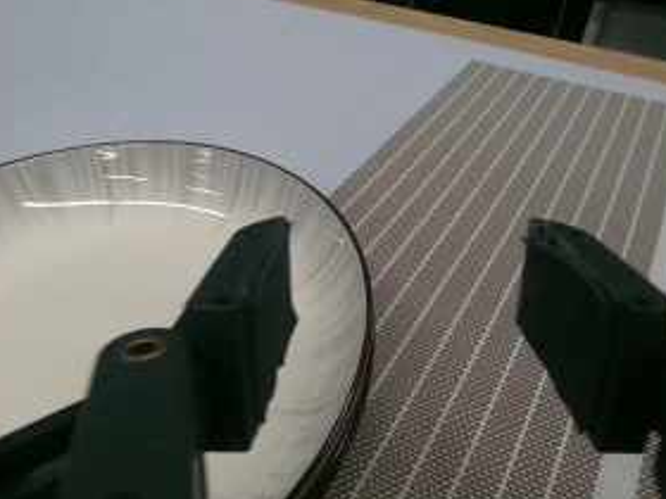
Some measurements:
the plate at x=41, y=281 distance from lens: 21.6 cm
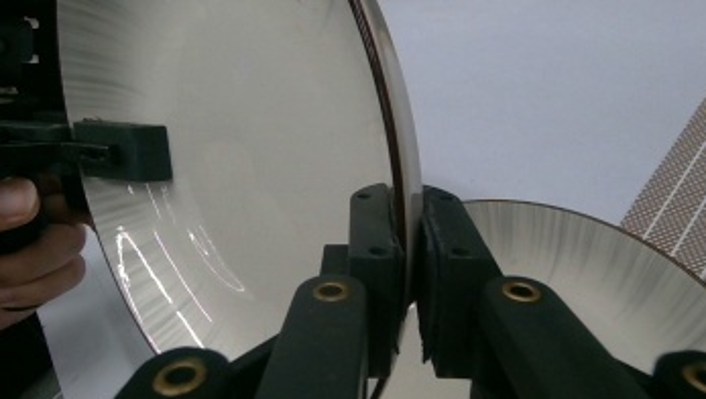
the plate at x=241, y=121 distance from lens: 16.8 cm
